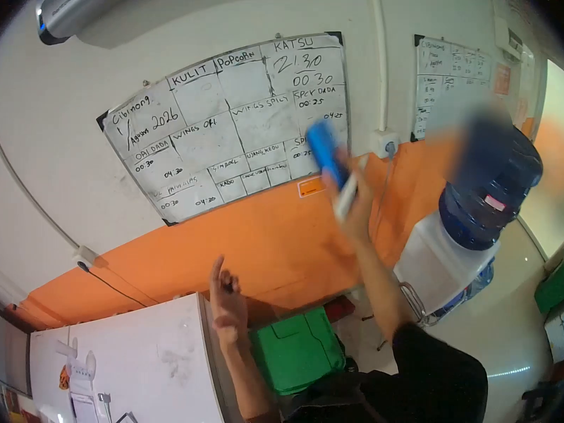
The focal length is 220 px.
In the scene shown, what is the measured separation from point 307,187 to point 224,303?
1.466 feet

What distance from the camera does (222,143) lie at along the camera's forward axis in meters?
0.496

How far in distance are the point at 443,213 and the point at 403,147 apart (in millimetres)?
277

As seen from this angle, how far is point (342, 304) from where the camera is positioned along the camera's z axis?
151.5 centimetres

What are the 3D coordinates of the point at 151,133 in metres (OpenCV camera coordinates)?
(-0.299, -0.185, 0.413)

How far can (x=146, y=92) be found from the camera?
0.345 meters

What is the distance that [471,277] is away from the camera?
52.4 centimetres

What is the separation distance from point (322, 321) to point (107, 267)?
980 mm

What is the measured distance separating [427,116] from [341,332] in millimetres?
1355

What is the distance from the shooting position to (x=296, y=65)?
1.331 ft

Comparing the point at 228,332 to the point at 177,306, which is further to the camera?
the point at 177,306

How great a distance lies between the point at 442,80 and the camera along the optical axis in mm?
483

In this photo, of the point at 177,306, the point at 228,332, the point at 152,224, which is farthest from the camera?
the point at 177,306

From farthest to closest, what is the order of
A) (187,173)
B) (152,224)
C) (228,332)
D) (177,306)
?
(177,306), (152,224), (187,173), (228,332)

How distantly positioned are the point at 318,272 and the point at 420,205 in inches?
25.82

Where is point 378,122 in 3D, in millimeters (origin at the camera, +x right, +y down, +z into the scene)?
(287, -269, 561)

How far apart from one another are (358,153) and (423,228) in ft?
1.147

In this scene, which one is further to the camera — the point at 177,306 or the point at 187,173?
the point at 177,306

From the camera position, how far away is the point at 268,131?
1.670ft

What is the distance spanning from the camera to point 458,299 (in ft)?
2.337

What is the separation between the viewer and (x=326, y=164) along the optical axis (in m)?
0.329

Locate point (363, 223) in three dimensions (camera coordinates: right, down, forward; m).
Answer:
(0.136, 0.018, 0.342)

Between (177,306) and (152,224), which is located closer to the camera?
(152,224)
